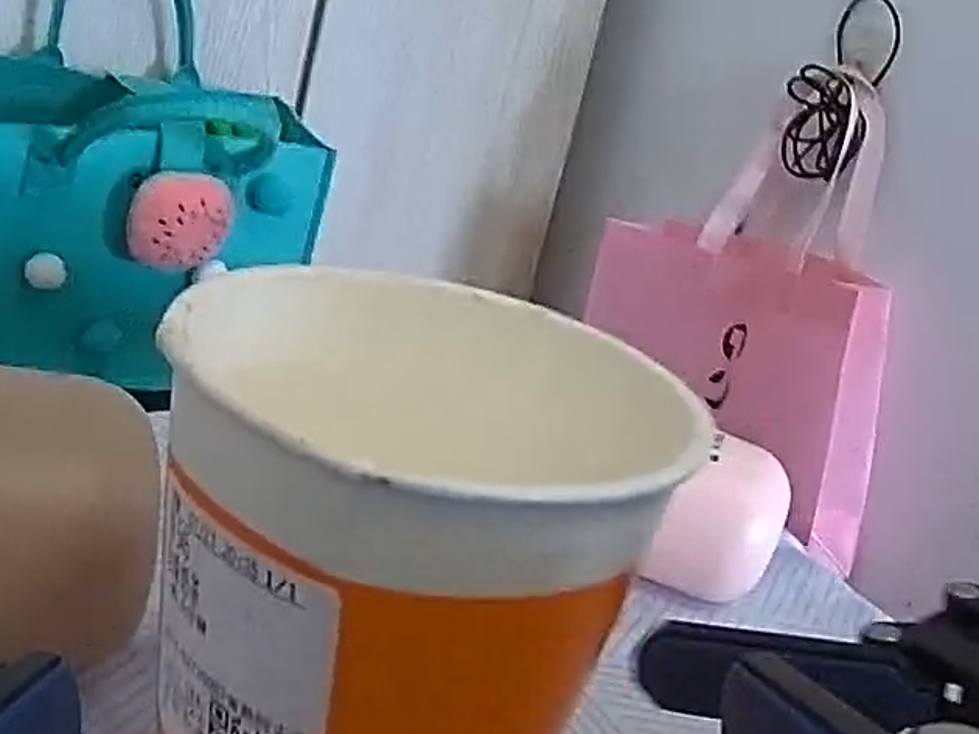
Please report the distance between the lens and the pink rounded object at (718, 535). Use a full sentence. The camera is separated from the pink rounded object at (718, 535) by 0.389 meters.
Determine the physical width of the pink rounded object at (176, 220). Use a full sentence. A grasp on the pink rounded object at (176, 220) requires a jaw opening of about 0.072 meters.
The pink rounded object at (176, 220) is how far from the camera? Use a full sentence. In camera coordinates, the pink rounded object at (176, 220) has a depth of 0.738 meters.
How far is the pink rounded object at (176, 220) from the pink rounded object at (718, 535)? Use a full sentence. The segment joining the pink rounded object at (176, 220) and the pink rounded object at (718, 535) has a length of 0.460 meters.
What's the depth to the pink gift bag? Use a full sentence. From where the picture was taken, the pink gift bag is about 0.926 meters away.
